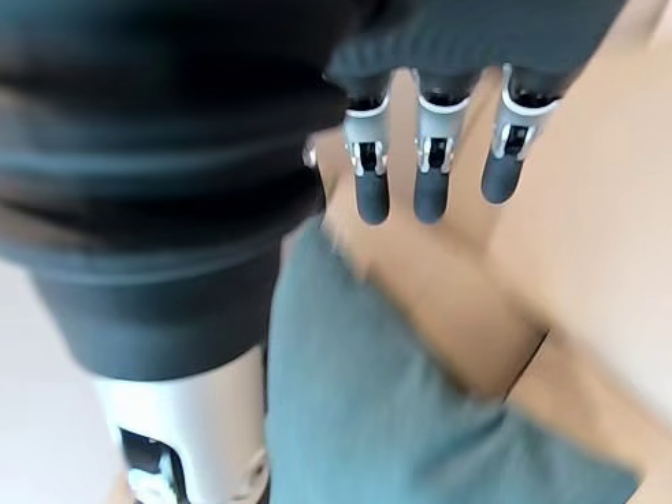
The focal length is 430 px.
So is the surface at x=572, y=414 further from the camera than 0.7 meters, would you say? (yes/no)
no
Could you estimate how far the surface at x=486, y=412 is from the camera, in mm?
371 millimeters
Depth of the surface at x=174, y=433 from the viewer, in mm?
64 millimeters
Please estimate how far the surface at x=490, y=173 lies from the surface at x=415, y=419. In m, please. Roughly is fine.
0.27 meters
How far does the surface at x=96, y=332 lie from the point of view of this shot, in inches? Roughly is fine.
2 inches
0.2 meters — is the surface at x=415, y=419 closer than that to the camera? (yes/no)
no
